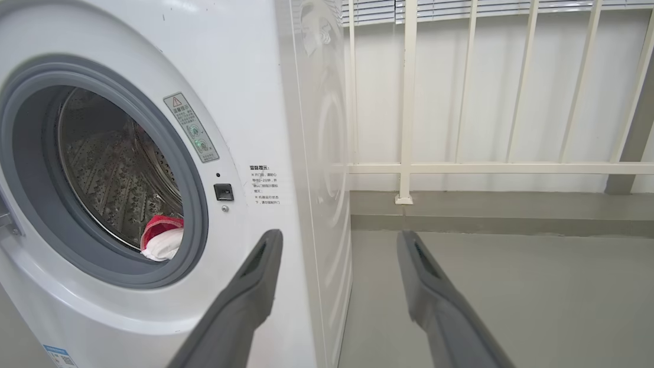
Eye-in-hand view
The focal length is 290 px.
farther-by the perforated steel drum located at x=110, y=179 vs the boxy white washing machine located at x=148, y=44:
344 millimetres
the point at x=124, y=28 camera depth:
290 millimetres
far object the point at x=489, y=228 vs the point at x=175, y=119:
the point at x=489, y=228
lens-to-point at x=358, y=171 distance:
1110 millimetres
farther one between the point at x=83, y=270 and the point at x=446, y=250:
the point at x=446, y=250
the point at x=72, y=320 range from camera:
468 millimetres
